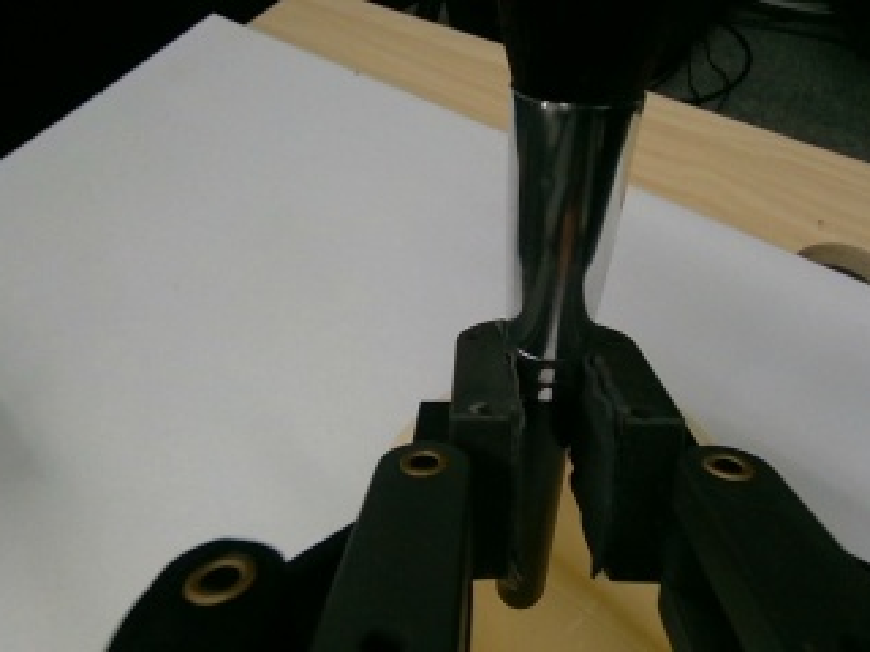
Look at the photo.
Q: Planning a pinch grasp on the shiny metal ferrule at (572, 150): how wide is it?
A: 0.013 m
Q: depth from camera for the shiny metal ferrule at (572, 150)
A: 0.068 m
